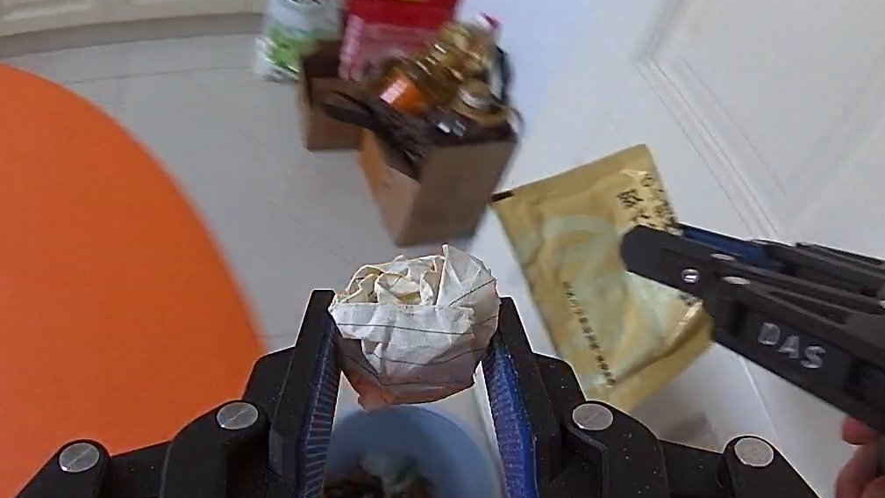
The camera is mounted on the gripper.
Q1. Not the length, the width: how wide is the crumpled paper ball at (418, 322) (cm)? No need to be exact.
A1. roughly 3 cm

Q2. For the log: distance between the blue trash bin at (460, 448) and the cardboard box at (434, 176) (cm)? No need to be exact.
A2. roughly 44 cm

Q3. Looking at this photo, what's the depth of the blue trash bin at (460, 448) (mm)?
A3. roughly 734 mm

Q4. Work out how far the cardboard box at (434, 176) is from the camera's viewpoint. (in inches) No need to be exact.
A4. roughly 38 in

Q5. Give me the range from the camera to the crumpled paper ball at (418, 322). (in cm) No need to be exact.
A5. roughly 11 cm

